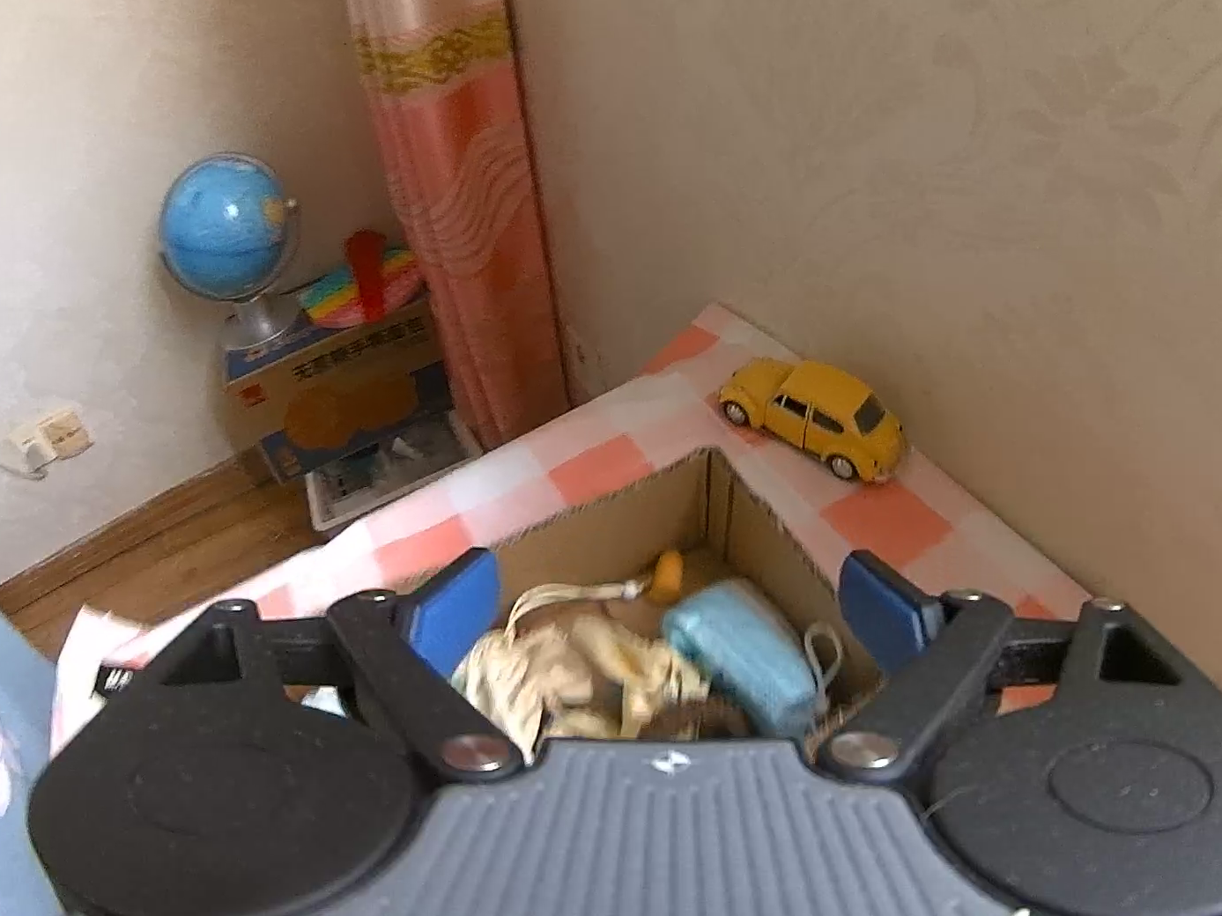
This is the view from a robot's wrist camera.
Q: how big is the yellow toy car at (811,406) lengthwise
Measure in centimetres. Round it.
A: 11
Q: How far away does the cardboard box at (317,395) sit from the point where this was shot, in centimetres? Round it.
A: 86
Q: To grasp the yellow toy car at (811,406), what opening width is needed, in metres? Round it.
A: 0.05
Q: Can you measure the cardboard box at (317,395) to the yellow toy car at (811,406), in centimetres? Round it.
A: 78
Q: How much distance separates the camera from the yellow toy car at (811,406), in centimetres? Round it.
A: 36
